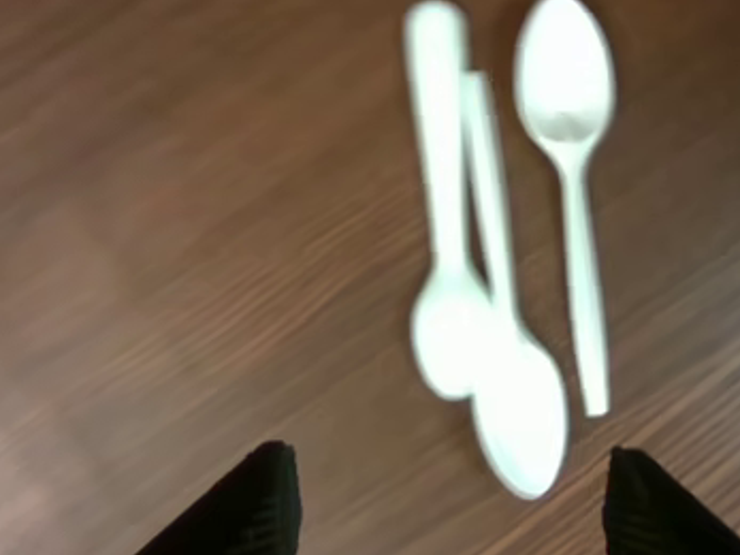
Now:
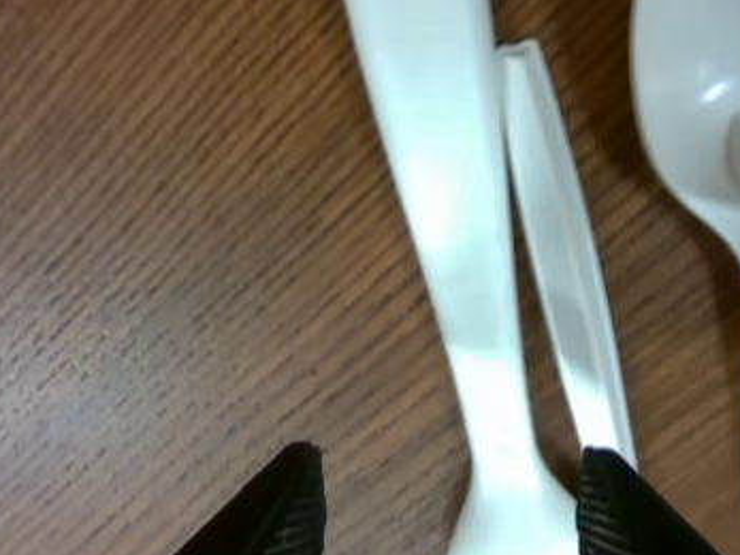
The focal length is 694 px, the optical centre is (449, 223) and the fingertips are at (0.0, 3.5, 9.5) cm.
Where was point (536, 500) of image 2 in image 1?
[465, 275]
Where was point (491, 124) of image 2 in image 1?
[461, 105]
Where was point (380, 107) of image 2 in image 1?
[415, 96]
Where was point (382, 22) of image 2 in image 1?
[421, 61]
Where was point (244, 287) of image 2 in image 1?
[338, 166]
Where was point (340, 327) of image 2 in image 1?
[380, 187]
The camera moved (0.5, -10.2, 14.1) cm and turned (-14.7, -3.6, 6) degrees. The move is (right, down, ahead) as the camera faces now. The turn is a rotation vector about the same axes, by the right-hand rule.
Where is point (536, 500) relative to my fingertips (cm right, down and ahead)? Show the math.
Match in image 1: (465, 275)
Lens distortion: small
With the camera's turn undone = (465, 275) rotated by (14.7, 3.6, -6) degrees = (505, 91)
Disparity in y = 91 - 500 = -409 px
Pixels from centre = 91 - 223 = -132 px
Depth = (focal length · move down - pixels from centre · move ahead) / disparity = (694 · (-10.2) - (-132) · 14.1) / (-409) = (-7078.8 - (-1861.2)) / (-409) = -5217.6 / (-409) = 12.8 cm
Right of the camera = (x - centre x) · depth / focal length = (536 - 449) · 12.8 / 694 = 1.6 cm
Down from the camera = (y - centre y) · depth / focal length = (500 - 223) · 12.8 / 694 = 5.1 cm
Offset = (right, down, depth) - fingertips = (1.6, 5.1, 12.8) - (0.0, 3.5, 9.5) = (1.6, 1.6, 3.3) cm
If I closed now, would that point be between the fingertips? no
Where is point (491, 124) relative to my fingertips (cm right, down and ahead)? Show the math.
Match in image 1: (461, 105)
Lens distortion: small
With the camera's turn undone = (461, 105) rotated by (14.7, 3.6, -6) degrees = (484, -94)
Disparity in y = -94 - 124 = -218 px
Pixels from centre = -94 - 223 = -317 px
Depth = (focal length · move down - pixels from centre · move ahead) / disparity = (694 · (-10.2) - (-317) · 14.1) / (-218) = (-7078.8 - (-4469.7)) / (-218) = -2609.1 / (-218) = 12.0 cm
Right of the camera = (x - centre x) · depth / focal length = (491 - 449) · 12.0 / 694 = 0.7 cm
Down from the camera = (y - centre y) · depth / focal length = (124 - 223) · 12.0 / 694 = -1.7 cm
Offset = (right, down, depth) - fingertips = (0.7, -1.7, 12.0) - (0.0, 3.5, 9.5) = (0.7, -5.2, 2.5) cm
If I closed now, would that point be between the fingertips? no
